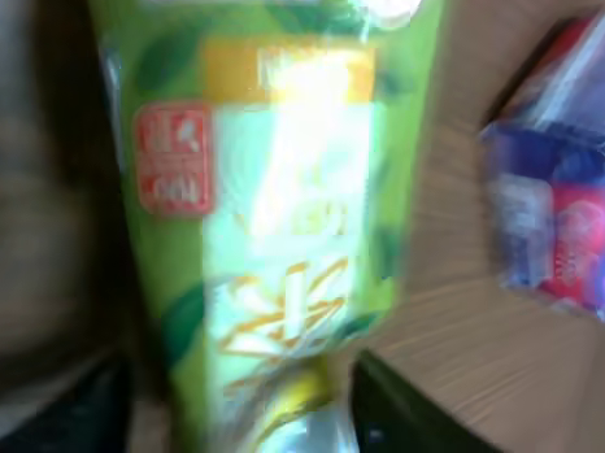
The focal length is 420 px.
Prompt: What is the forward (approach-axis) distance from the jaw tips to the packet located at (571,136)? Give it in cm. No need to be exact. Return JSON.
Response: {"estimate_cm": 11}

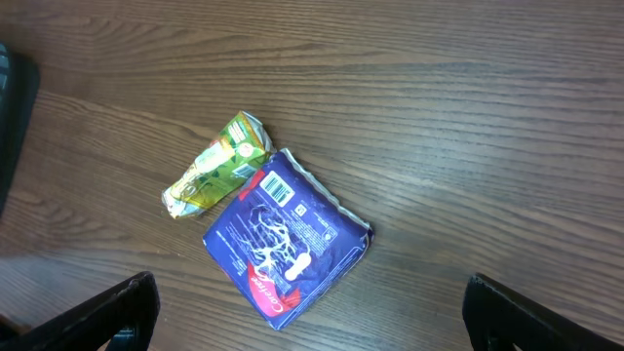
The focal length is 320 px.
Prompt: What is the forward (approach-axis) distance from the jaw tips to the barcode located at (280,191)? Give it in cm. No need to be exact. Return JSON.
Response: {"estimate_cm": 19}

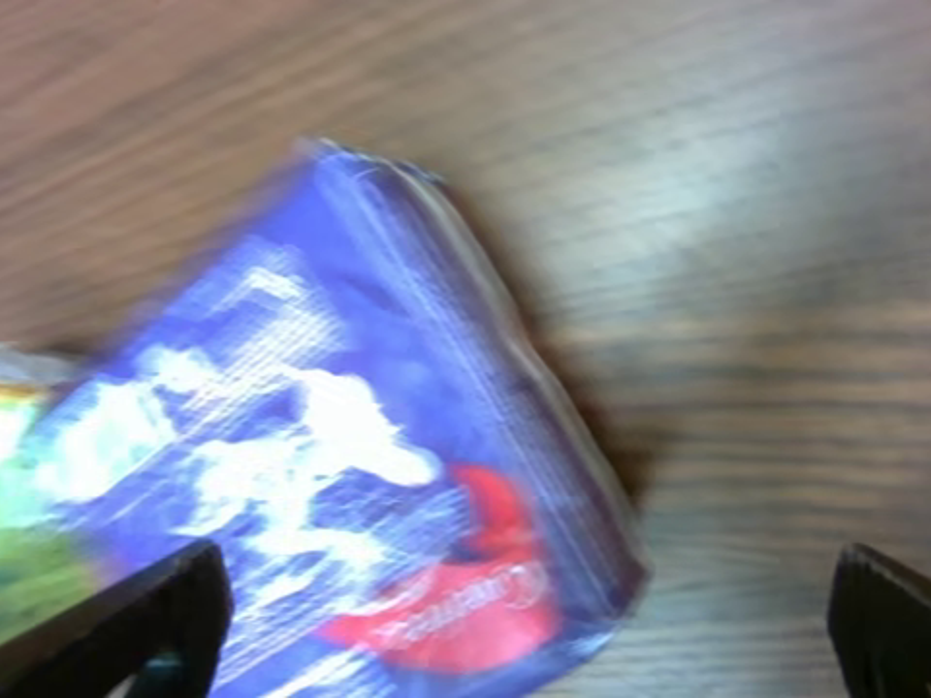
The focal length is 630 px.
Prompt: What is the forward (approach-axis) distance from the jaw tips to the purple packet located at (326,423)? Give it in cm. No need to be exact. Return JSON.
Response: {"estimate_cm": 5}

